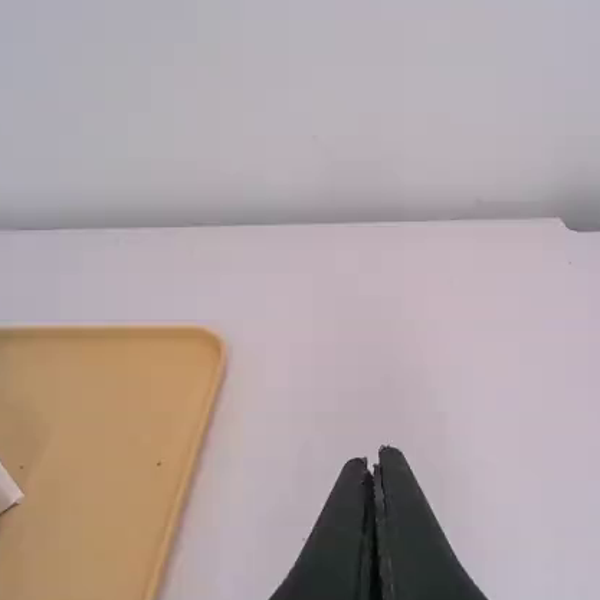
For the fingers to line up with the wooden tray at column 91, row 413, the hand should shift 0.175 meters to the left.
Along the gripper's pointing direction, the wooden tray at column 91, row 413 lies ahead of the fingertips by 0.207 meters.
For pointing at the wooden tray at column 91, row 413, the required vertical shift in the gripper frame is down.
